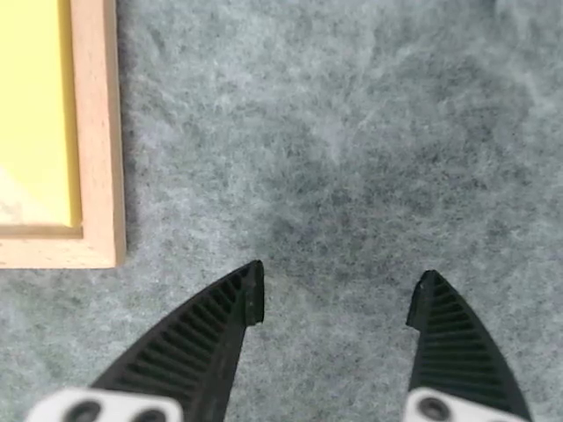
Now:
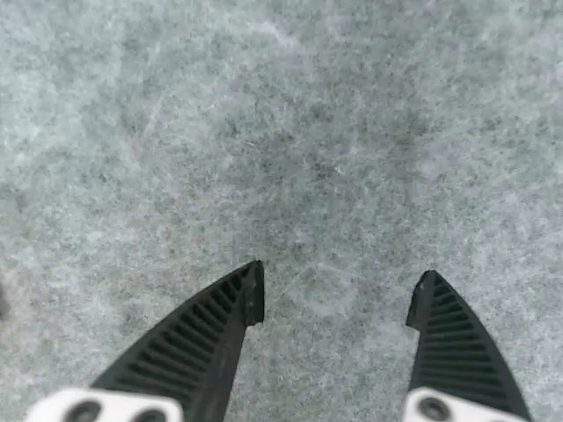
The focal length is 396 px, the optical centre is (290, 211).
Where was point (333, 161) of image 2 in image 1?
[513, 223]
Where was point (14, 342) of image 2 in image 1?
[129, 274]
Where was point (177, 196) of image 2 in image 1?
[353, 197]
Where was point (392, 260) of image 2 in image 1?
[522, 335]
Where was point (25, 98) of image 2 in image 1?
[249, 41]
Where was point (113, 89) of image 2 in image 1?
[341, 70]
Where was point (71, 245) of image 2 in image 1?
[231, 203]
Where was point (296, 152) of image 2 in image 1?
[483, 201]
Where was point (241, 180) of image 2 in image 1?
[420, 207]
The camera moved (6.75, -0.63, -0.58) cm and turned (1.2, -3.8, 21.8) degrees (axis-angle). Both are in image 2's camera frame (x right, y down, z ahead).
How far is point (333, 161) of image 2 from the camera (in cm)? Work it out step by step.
Match in image 1: (513, 223)
Lens distortion: small
Without the rotation = (513, 223) rotated by (-1.2, 3.8, -21.8) degrees = (537, 140)
Disparity in x = 537 - 333 = 204 px
Pixels from centre = 537 - 290 = 247 px
Depth = (focal length × move right - pixels from centre × move ahead) / disparity = (396 × 6.75 - 247 × (-0.58)) / 204 = (2673 - (-143.26)) / 204 = 2816.26 / 204 = 13.8 cm
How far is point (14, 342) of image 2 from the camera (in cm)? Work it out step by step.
Match in image 1: (129, 274)
Lens distortion: small
Without the rotation = (129, 274) rotated by (-1.2, 3.8, -21.8) degrees = (193, 330)
Disparity in x = 193 - 14 = 179 px
Pixels from centre = 193 - 290 = -97 px
Depth = (focal length × move right - pixels from centre × move ahead) / disparity = (396 × 6.75 - (-97) × (-0.58)) / 179 = (2673 - 56.26) / 179 = 2616.74 / 179 = 14.6 cm
